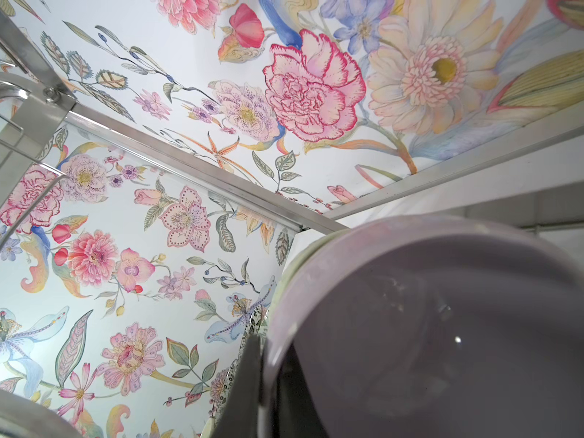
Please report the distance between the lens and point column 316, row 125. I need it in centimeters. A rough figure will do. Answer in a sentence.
The distance between the lens and point column 316, row 125 is 34 cm.
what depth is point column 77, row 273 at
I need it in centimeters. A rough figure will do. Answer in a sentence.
From the lens, point column 77, row 273 is about 57 cm away.
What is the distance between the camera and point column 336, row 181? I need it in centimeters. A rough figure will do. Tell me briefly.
Point column 336, row 181 sits 46 cm from the camera.
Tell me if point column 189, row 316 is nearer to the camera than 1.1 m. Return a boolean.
True
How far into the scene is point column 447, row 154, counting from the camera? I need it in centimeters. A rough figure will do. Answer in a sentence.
The distance between the lens and point column 447, row 154 is 30 cm.
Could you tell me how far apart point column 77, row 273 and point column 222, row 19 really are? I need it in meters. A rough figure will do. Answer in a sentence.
Measured in 3D, the distance from point column 77, row 273 to point column 222, row 19 is 0.66 m.
